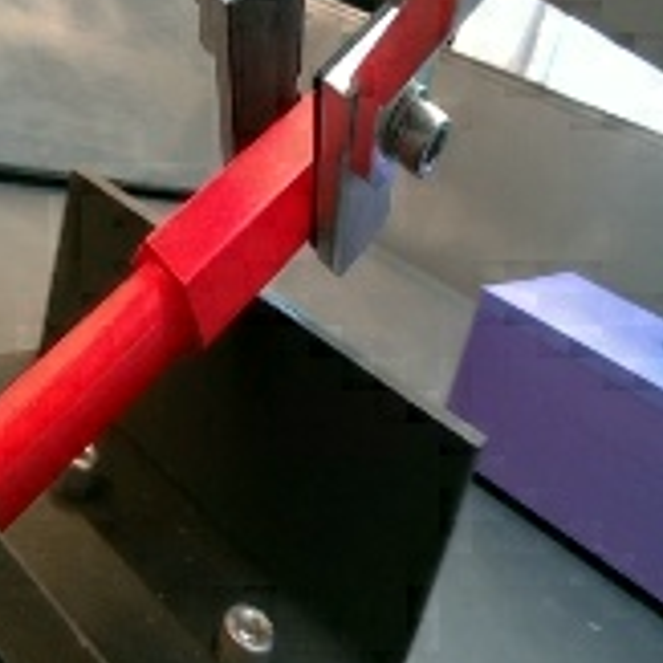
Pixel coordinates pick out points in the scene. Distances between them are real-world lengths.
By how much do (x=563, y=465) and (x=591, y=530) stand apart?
19 mm

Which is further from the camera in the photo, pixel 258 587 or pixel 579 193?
pixel 579 193

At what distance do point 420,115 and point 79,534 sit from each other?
0.09 meters

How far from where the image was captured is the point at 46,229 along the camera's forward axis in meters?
0.28

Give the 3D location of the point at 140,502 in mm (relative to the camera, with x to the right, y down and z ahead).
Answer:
(-44, 29, 142)

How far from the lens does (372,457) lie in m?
0.13

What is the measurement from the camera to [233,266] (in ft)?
0.42

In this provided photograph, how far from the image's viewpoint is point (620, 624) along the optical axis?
0.21m

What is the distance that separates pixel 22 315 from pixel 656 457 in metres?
0.21

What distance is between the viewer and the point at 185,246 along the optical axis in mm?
125

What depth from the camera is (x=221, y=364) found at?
14.6cm

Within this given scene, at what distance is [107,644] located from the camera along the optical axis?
107 mm

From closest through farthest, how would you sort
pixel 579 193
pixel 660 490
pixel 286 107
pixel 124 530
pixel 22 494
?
pixel 22 494 → pixel 124 530 → pixel 286 107 → pixel 660 490 → pixel 579 193

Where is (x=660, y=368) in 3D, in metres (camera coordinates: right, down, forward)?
(0.122, 0.010, 0.250)

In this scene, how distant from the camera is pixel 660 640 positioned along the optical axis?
21.0 cm

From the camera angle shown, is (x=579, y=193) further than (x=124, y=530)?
Yes

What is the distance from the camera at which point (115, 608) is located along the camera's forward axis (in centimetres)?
11.4

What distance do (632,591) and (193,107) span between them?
370 mm

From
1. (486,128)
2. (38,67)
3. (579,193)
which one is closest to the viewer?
(38,67)

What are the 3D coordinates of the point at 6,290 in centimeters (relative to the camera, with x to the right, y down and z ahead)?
(-11.6, -1.1, 21.6)

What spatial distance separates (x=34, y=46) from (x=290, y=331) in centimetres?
29.1

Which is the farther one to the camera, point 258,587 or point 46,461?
point 258,587

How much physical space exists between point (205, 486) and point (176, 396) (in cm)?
1.8
